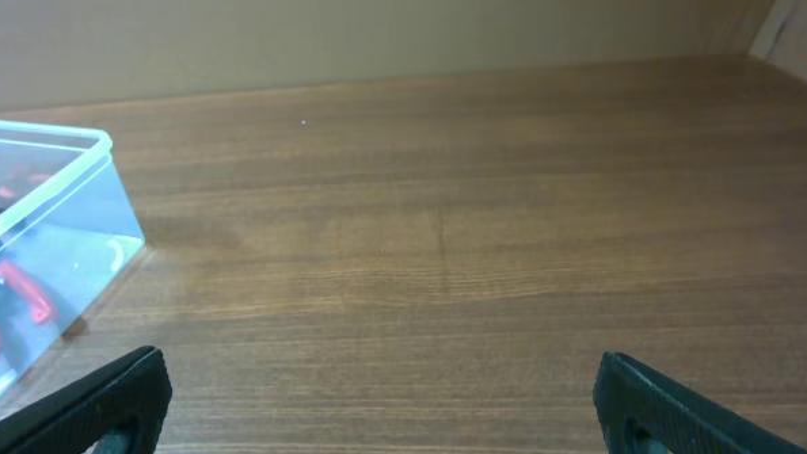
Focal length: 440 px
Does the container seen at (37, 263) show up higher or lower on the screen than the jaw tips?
higher

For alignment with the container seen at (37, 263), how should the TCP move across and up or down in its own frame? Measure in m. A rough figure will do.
0.22 to the left, then 0.07 down

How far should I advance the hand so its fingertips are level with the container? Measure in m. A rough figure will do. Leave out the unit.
0.16

